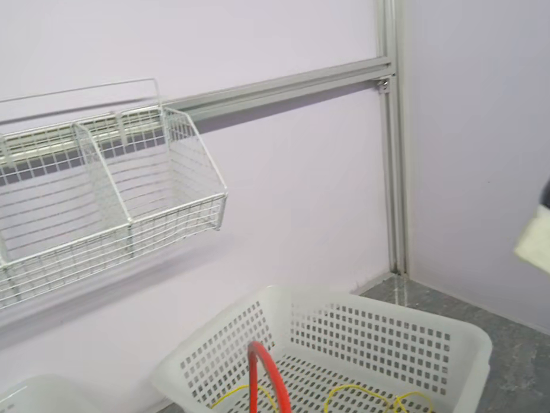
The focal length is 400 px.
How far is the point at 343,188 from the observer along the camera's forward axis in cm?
76.9

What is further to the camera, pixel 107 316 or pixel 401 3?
pixel 401 3

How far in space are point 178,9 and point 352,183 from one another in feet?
1.363

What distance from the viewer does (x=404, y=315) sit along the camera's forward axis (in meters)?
0.517

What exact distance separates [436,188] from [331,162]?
8.11 inches

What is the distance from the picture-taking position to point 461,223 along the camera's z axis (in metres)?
0.732

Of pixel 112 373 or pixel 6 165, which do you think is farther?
pixel 112 373

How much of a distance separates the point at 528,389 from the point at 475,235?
10.93 inches

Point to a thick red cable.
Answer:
(275, 378)

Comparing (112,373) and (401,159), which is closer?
(112,373)

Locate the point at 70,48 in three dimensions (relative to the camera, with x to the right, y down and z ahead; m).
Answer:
(-0.237, -0.170, 0.480)

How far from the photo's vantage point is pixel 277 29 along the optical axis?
62.8cm

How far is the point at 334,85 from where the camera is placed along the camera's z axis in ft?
2.213

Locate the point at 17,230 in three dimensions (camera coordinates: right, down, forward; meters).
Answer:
(-0.307, 0.028, 0.481)

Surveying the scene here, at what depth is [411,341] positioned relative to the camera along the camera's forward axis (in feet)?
1.680

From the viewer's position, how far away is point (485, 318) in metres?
0.644

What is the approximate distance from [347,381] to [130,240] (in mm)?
353

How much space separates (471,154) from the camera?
0.684m
